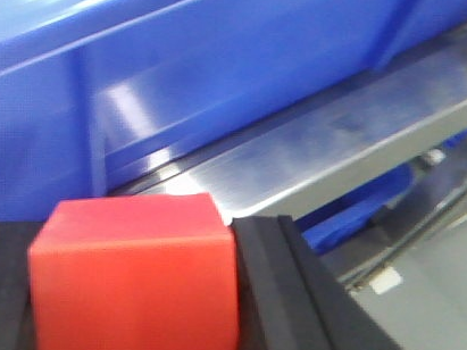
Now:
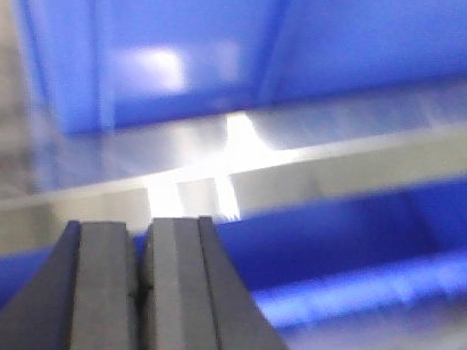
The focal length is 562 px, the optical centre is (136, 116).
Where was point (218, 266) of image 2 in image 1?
on the gripper
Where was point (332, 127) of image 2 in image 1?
hidden
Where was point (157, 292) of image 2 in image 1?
moved
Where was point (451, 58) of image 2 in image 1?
[297, 86]
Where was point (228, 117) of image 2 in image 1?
hidden
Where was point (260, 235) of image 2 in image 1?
hidden
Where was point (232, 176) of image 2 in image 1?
hidden
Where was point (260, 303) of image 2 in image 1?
hidden
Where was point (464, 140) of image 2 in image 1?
[326, 181]
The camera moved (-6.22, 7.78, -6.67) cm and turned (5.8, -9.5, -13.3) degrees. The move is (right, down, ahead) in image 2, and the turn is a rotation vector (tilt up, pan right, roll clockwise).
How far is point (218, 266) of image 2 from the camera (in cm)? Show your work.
Same point in image 1: it moves with the camera, so can't triangulate
Depth by eye ≈ 10.0 cm
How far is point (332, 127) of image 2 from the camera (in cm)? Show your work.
Same point in image 1: hidden, so can't triangulate
Depth by eye ≈ 33.6 cm
